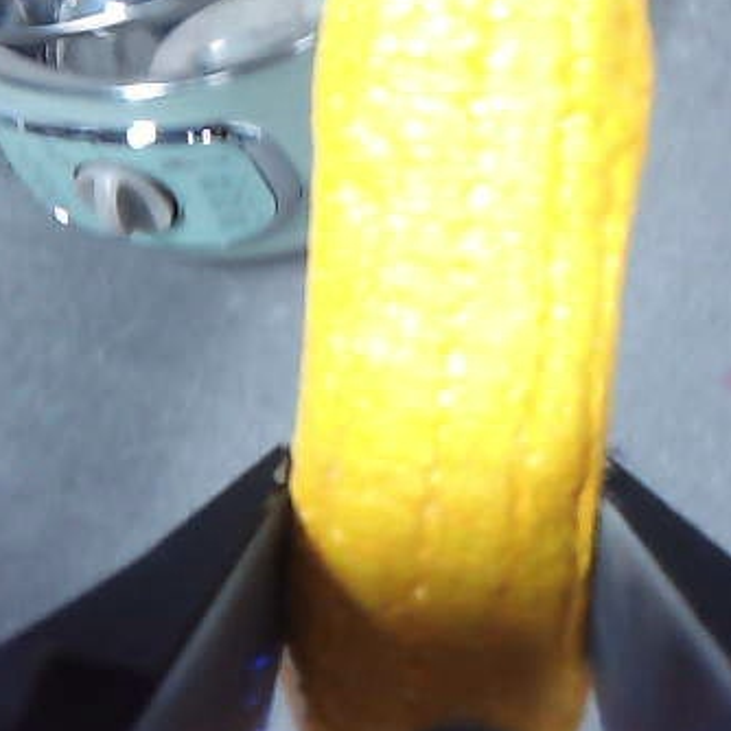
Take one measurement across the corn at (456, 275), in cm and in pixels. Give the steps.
Real span ~ 3.3 cm
Edge pixels: (309, 266), (623, 287)
Apparent span = sqrt((623 - 309)**2 + (287 - 266)**2) = 315 px
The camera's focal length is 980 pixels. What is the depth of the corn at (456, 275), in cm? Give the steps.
Distance = focal length * real span / apparent span = 980 * 3.3 / 315 = 10.3 cm
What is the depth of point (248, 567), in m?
0.096
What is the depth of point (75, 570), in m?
0.407
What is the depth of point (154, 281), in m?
0.468
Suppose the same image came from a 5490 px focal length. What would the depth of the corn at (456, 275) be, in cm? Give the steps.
Distance = focal length * real span / apparent span = 5490 * 3.3 / 315 = 57.5 cm
